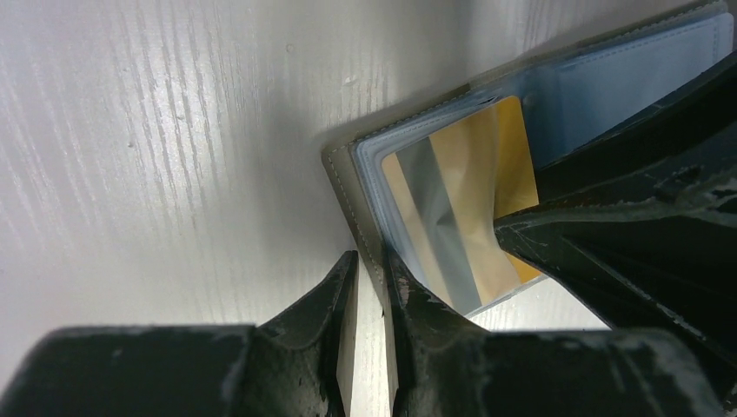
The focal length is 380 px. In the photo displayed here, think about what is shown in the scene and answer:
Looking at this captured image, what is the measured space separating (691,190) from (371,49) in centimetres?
9.4

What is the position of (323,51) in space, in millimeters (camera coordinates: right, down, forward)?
(-16, -50, 119)

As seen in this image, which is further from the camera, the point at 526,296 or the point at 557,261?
the point at 526,296

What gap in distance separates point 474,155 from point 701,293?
7.3 cm

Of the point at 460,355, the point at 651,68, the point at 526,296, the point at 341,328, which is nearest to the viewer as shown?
the point at 460,355

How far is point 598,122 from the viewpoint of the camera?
14.0cm

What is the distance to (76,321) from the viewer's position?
0.435ft

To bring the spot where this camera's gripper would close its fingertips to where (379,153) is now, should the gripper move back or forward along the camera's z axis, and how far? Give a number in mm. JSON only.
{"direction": "back", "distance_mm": 20}

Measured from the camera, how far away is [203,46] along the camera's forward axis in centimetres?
11.0

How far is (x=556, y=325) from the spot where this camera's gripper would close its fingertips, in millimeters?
119

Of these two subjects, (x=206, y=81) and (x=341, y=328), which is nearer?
(x=341, y=328)

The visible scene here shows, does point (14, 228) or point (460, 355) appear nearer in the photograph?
point (460, 355)

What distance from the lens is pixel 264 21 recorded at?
0.11 metres

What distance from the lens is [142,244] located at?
0.419ft

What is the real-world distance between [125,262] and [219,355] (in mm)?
121

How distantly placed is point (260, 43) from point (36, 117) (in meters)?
0.07

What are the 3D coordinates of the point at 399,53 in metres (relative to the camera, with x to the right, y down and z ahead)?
(0.008, -0.052, 0.124)

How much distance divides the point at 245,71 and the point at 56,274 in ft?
0.31

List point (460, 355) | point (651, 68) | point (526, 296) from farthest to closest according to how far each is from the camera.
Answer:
point (526, 296)
point (651, 68)
point (460, 355)

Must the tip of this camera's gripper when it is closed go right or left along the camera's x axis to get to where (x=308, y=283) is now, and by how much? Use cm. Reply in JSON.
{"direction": "left", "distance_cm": 2.5}

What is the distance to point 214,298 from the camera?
0.14 metres

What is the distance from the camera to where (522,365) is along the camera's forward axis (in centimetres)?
3.1

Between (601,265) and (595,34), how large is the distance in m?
0.09

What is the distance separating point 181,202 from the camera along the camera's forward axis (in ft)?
0.41

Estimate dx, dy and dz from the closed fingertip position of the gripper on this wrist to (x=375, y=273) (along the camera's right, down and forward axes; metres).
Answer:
(0.002, 0.008, 0.006)

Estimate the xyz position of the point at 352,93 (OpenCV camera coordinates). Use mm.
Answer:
(-7, -39, 126)

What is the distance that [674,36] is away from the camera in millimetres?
135
